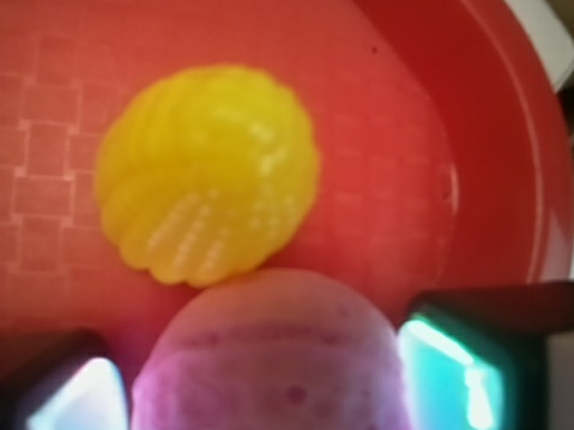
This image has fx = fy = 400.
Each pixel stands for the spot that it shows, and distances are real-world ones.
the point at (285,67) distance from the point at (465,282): 57mm
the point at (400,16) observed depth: 84mm
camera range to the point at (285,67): 80mm
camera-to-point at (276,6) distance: 80mm
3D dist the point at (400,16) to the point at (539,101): 33mm
